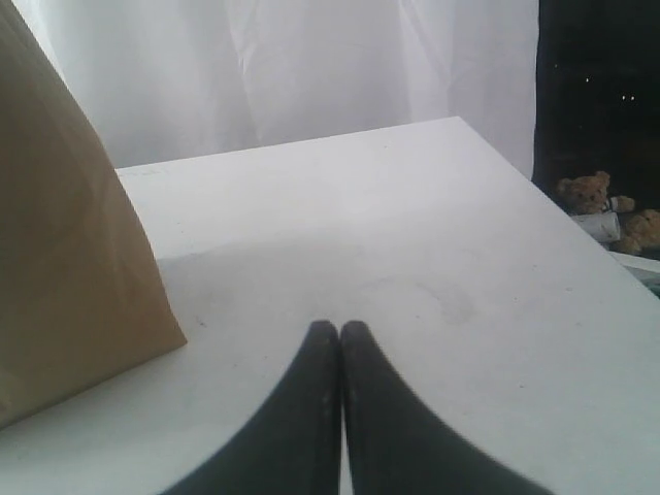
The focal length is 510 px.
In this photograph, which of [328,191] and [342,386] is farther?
[328,191]

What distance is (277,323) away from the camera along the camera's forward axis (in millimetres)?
401

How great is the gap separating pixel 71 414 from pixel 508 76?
73.3 centimetres

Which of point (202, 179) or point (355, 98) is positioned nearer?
point (202, 179)

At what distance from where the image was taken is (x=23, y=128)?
0.271 m

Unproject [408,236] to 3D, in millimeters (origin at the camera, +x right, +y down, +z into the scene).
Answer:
(77, 10, 487)

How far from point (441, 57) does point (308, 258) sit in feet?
1.479

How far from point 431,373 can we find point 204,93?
22.82 inches

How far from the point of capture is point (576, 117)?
4.570 feet

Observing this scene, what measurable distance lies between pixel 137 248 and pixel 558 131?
1343 mm

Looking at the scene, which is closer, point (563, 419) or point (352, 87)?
point (563, 419)

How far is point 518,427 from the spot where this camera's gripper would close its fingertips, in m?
0.224

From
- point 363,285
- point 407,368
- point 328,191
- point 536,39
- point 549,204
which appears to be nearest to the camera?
point 407,368

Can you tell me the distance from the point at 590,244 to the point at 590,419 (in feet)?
0.617

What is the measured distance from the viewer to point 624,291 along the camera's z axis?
0.386 metres

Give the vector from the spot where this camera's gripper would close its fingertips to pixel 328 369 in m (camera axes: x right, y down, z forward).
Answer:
(-0.002, -0.007, -0.026)

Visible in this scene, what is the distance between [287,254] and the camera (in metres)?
0.486

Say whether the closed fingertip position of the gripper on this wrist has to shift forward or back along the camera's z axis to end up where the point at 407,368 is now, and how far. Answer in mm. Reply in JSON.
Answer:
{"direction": "forward", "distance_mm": 225}

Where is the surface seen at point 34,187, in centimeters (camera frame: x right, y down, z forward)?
(-16.7, -2.2, 29.2)

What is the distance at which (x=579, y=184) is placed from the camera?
1.589 metres

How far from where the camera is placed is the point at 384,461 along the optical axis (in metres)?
0.065

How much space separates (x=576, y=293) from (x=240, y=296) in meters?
0.269

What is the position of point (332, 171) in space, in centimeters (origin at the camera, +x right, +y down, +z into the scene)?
(0.5, -6.8, 63.7)

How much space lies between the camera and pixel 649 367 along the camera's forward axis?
0.323 metres

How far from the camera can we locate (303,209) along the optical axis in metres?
0.559

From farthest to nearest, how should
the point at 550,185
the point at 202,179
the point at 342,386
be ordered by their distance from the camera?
1. the point at 550,185
2. the point at 202,179
3. the point at 342,386

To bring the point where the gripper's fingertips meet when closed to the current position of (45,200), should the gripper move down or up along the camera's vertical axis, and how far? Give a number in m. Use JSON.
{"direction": "up", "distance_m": 0.049}
